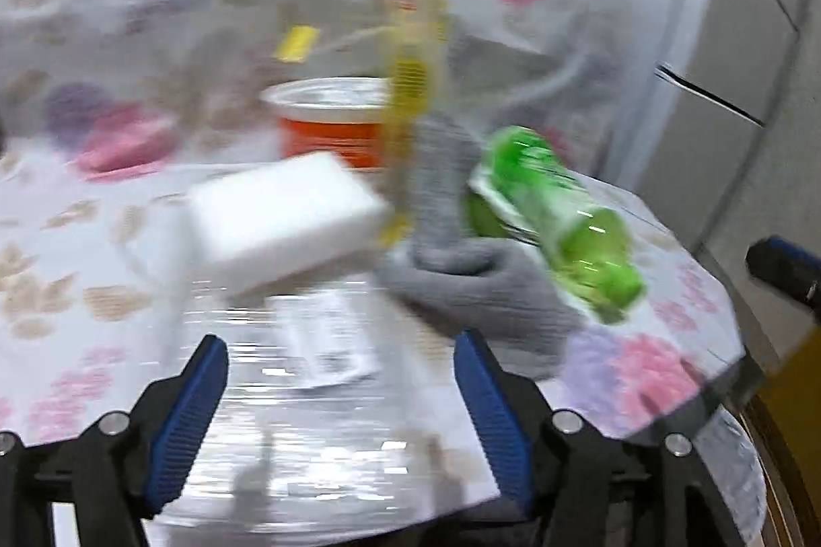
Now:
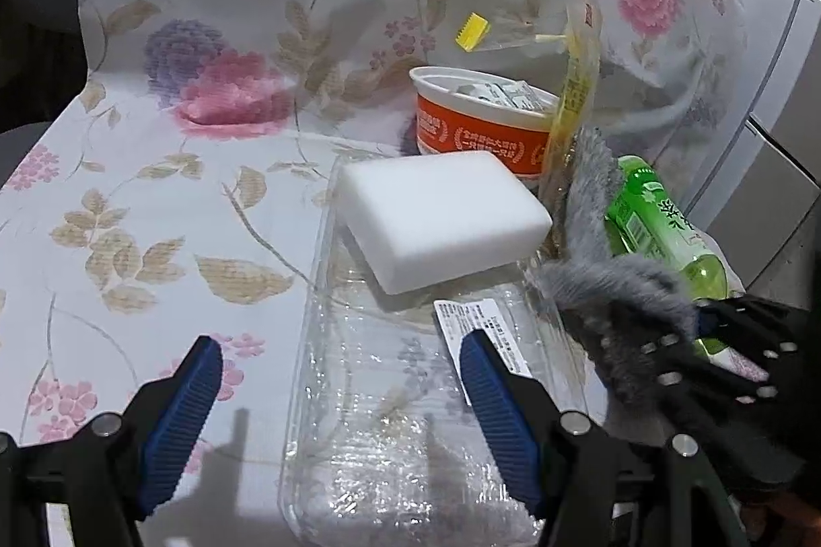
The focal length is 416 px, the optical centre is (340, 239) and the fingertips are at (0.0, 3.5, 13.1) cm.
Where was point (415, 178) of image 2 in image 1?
[248, 189]
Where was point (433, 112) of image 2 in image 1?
[285, 125]
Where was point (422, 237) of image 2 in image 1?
[247, 241]
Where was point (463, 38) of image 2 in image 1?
[285, 51]
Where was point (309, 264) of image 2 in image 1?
[170, 280]
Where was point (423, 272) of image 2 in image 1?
[252, 273]
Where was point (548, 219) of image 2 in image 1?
[384, 207]
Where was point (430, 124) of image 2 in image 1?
[286, 137]
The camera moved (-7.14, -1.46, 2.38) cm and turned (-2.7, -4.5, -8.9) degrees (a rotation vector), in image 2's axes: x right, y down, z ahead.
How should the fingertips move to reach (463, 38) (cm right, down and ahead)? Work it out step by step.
Same point in image 1: (285, 51)
Lens distortion: too large to triangulate
Estimated depth ≈ 23.0 cm
Right of the camera ≈ 7.7 cm
Down from the camera ≈ -12.5 cm
From the fingertips = (right, down, depth) - fingertips = (7.7, -12.5, 23.0) - (0.0, 3.5, 13.1) = (7.7, -16.0, 9.9) cm
Between the fingers? no
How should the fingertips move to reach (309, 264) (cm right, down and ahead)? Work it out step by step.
Same point in image 1: (170, 280)
Lens distortion: too large to triangulate
Estimated depth ≈ 23.3 cm
Right of the camera = (x - centre x) · depth / focal length = (309 - 340) · 23.3 / 416 = -1.7 cm
Down from the camera = (y - centre y) · depth / focal length = (264 - 239) · 23.3 / 416 = 1.4 cm
From the fingertips = (right, down, depth) - fingertips = (-1.7, 1.4, 23.3) - (0.0, 3.5, 13.1) = (-1.7, -2.1, 10.2) cm
Between the fingers? no
